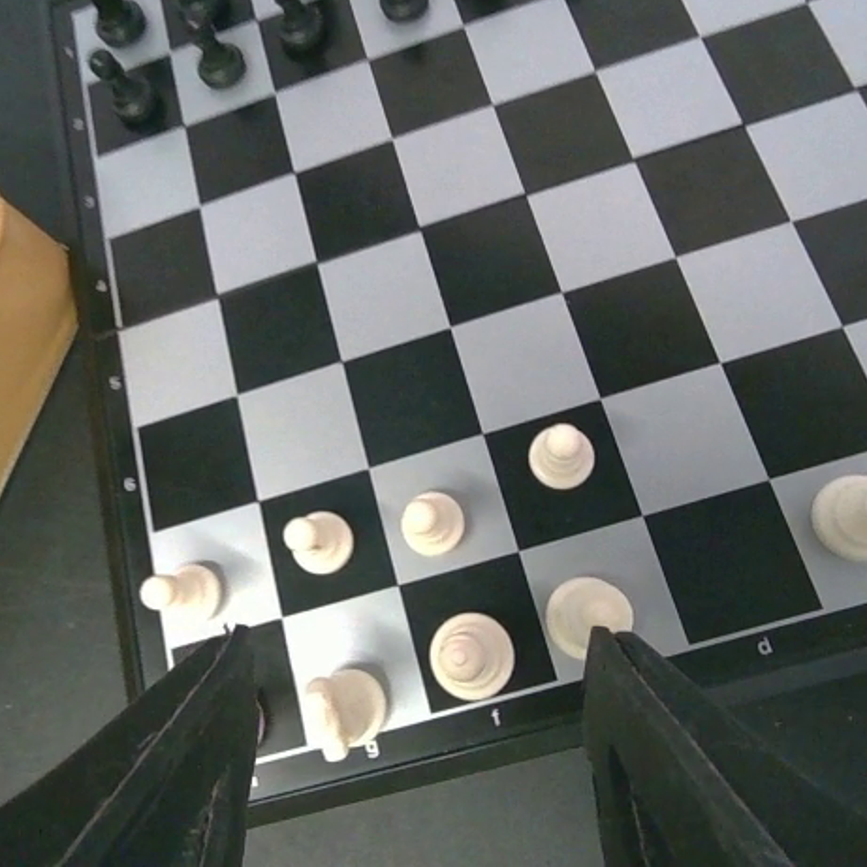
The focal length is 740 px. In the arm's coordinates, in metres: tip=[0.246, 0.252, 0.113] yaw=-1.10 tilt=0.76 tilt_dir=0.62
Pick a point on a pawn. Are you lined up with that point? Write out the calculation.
Pawn: at (864, 514)
Spot straight below the gripper: (467, 662)
Error right in the picture ≈ 0.088 m
Error up in the picture ≈ 0.030 m
Picture right, in the arm's axes = (cos(yaw), sin(yaw)) = (cos(-1.10), sin(-1.10)) = (0.454, -0.891)
Picture up, in the arm's axes = (-sin(yaw), cos(yaw)) = (0.891, 0.454)
Move = error right × picture right + error up × picture up = 0.088 × (0.454, -0.891) + 0.030 × (0.891, 0.454) = (0.067, -0.065) m
New position = tip + move = (0.246, 0.252) + (0.067, -0.065) = (0.313, 0.187) m
Distance to move = √(0.067² + (-0.065)²) = 0.093 m
Lined up (within 0.02 m)? 0.093 ≥ 0.02, so no
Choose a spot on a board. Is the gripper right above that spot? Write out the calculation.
Board: at (672, 209)
Spot straight below the gripper: (467, 662)
Error right in the picture ≈ 0.060 m
Error up in the picture ≈ 0.118 m
Picture right, in the arm's axes = (cos(yaw), sin(yaw)) = (cos(-1.10), sin(-1.10)) = (0.454, -0.891)
Picture up, in the arm's axes = (-sin(yaw), cos(yaw)) = (0.891, 0.454)
Move = error right × picture right + error up × picture up = 0.060 × (0.454, -0.891) + 0.118 × (0.891, 0.454) = (0.132, 0.000) m
New position = tip + move = (0.246, 0.252) + (0.132, 0.000) = (0.378, 0.252) m
Distance to move = √(0.132² + 0.000²) = 0.132 m
Lined up (within 0.02 m)? 0.132 ≥ 0.02, so no
